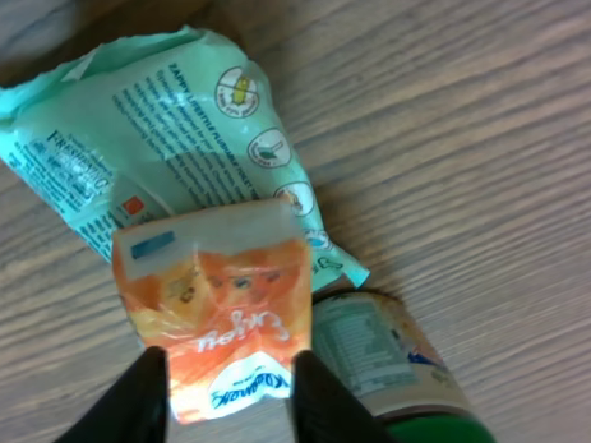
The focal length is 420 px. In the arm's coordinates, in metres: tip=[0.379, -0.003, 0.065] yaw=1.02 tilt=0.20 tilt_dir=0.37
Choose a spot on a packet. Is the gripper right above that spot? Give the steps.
Packet: at (211, 264)
Going straight down, the gripper lands at: (222, 304)
Error right in the image ≈ -0.003 m
Error up in the image ≈ 0.012 m
Image right, in the arm's axes = (cos(yaw), sin(yaw)) = (cos(1.02), sin(1.02)) = (0.523, 0.852)
Image up, in the arm's axes = (-sin(yaw), cos(yaw)) = (-0.852, 0.523)
Move = error right × image right + error up × image up = -0.003 × (0.523, 0.852) + 0.012 × (-0.852, 0.523) = (-0.012, 0.004) m
Goal = tip + move = (0.379, -0.003) + (-0.012, 0.004) = (0.367, 0.001) m
Distance to move = √((-0.012)² + 0.004²) = 0.013 m
Lined up (within 0.02 m)? 0.013 < 0.02, so yes
